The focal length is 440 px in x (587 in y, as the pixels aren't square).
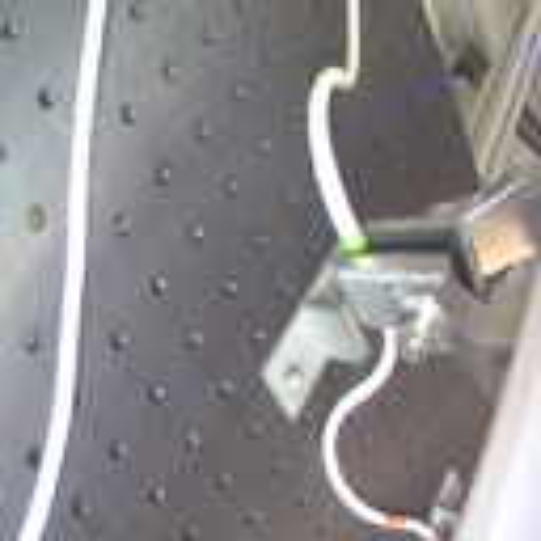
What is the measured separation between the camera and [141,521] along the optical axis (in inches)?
6.90

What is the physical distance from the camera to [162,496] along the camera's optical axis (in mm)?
182

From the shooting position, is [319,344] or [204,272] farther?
[319,344]

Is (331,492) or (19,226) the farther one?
(331,492)

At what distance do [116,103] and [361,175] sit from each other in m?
0.148

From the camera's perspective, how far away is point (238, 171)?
0.205 meters

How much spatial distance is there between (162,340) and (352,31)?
0.174 metres

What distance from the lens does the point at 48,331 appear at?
15.3 cm

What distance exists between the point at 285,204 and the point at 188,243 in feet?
0.185

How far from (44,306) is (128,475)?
0.207 feet

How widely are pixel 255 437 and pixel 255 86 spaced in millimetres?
129

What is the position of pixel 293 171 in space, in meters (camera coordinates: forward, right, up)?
(0.225, 0.014, 0.038)

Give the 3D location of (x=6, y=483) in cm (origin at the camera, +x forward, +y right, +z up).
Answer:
(14.1, -9.8, -6.0)

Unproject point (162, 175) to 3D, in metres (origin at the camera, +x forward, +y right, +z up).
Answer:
(0.186, -0.045, 0.030)

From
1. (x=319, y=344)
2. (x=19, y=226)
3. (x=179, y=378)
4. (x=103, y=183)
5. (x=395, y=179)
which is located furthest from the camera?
(x=395, y=179)

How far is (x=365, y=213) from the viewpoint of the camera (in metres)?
0.261

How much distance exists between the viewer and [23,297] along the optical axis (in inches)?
5.79

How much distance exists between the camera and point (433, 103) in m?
0.311

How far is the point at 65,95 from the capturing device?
0.155 meters

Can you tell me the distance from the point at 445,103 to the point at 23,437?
32.7cm

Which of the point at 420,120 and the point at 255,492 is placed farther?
the point at 420,120

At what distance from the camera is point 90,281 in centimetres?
16.3

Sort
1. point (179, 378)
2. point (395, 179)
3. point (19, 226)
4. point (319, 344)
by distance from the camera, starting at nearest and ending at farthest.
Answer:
point (19, 226) < point (179, 378) < point (319, 344) < point (395, 179)
